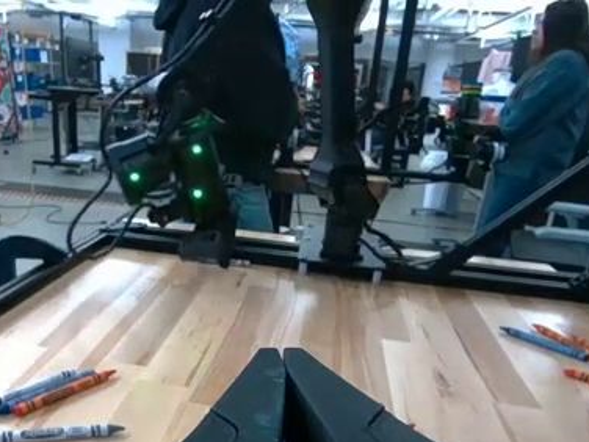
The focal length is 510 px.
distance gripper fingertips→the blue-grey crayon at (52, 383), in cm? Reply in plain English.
The gap from the gripper tips to the blue-grey crayon at (52, 383) is around 36.3cm.

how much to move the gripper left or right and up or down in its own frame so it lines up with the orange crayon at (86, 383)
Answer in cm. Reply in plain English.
The in-plane displacement from the gripper axis to the orange crayon at (86, 383) amounts to 14.1cm to the left and 17.0cm down.

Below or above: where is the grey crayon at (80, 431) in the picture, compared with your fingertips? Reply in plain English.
The grey crayon at (80, 431) appears below the fingertips in the picture.

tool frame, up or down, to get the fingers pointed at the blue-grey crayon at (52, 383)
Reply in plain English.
In the tool frame, pointing straight at the blue-grey crayon at (52, 383) requires the gripper to move down.

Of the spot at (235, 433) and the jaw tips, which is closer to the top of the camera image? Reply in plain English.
The jaw tips are nearer the top of the camera image than the spot at (235, 433).

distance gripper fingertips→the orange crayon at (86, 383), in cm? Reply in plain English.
The gap from the gripper tips to the orange crayon at (86, 383) is around 35.8cm.

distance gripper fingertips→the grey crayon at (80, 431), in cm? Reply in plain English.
The gap from the gripper tips to the grey crayon at (80, 431) is around 30.5cm.

